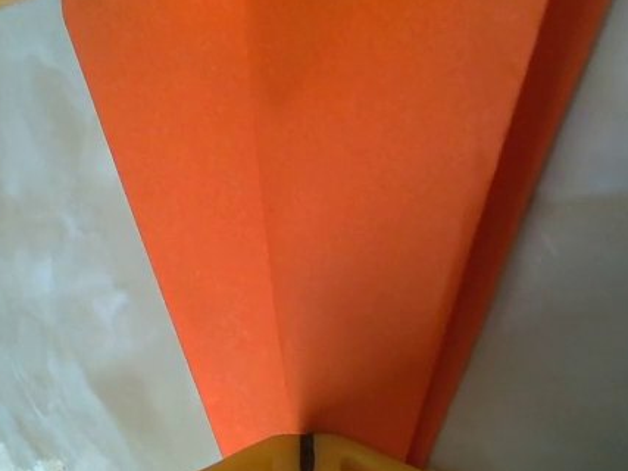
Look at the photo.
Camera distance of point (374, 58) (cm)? It's 7.2 cm away.
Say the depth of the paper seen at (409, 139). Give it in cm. Maybe 7.1 cm.
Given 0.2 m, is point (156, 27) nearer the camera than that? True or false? True.
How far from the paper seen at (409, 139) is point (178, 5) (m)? Around 0.047 m, point to point.
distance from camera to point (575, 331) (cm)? 6.4 cm from the camera.
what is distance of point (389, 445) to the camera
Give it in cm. I'd say 8.3 cm.
